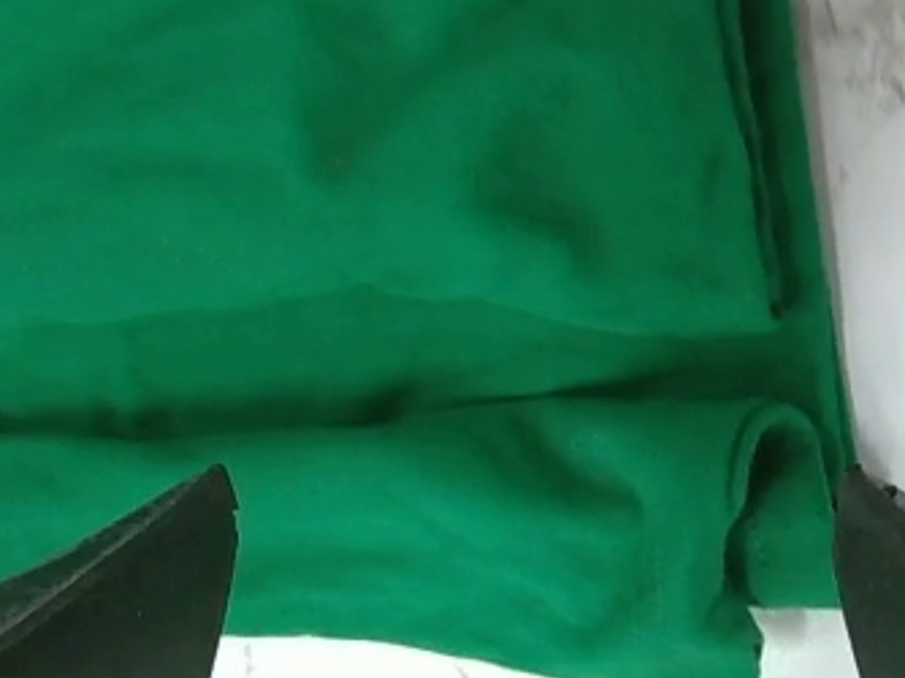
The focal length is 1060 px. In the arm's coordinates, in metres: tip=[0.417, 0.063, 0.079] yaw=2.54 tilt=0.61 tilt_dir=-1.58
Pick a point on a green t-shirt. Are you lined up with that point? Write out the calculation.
Green t-shirt: pixel (310, 191)
Where the gripper would land if it went straight down: (652, 353)
Gap right in the picture ≈ -0.064 m
Gap up in the picture ≈ 0.030 m
Picture right, in the arm's axes = (cos(yaw), sin(yaw)) = (cos(2.54), sin(2.54)) = (-0.824, 0.566)
Picture up, in the arm's axes = (-sin(yaw), cos(yaw)) = (-0.566, -0.824)
Move = gap right * picture right + gap up * picture up = -0.064 * (-0.824, 0.566) + 0.030 * (-0.566, -0.824) = (0.036, -0.061) m
Target = tip + move = (0.417, 0.063) + (0.036, -0.061) = (0.453, 0.002) m
Distance to move = sqrt(0.036^2 + (-0.061)^2) = 0.071 m
Lined up (within 0.02 m)? 0.071 >= 0.02, so no
